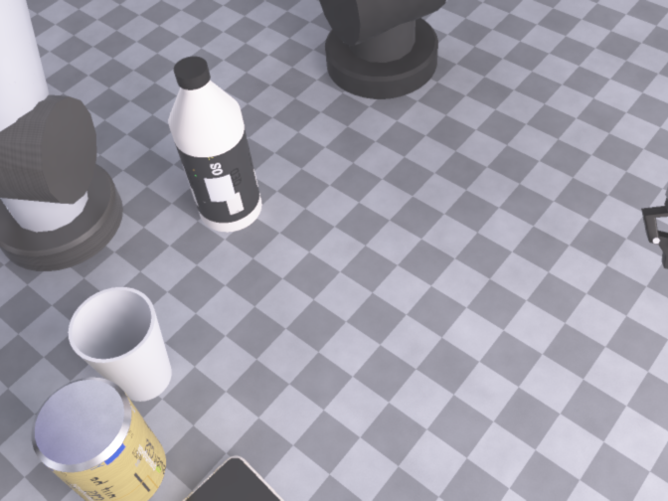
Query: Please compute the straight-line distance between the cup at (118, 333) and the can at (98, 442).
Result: 148 millimetres.
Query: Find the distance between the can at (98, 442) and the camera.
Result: 526 millimetres.
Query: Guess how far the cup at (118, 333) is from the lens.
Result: 657 millimetres.
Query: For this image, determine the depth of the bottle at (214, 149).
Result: 673 millimetres.
